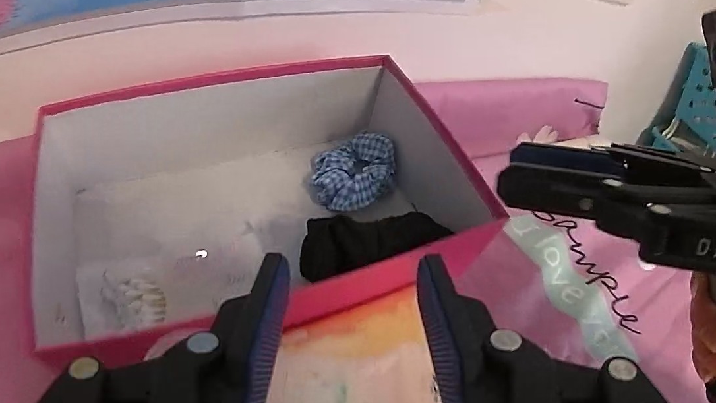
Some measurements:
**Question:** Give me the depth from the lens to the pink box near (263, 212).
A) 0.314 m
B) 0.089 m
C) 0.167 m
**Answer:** A

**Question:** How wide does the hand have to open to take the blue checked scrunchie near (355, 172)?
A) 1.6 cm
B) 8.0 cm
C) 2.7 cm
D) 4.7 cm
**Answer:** B

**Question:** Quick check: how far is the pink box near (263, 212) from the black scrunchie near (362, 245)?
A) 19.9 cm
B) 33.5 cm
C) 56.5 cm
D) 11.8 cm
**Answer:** D

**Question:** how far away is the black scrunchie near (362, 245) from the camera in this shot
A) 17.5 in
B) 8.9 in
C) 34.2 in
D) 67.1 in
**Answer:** B

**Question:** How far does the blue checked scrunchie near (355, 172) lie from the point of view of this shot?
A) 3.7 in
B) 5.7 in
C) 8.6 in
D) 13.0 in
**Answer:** D

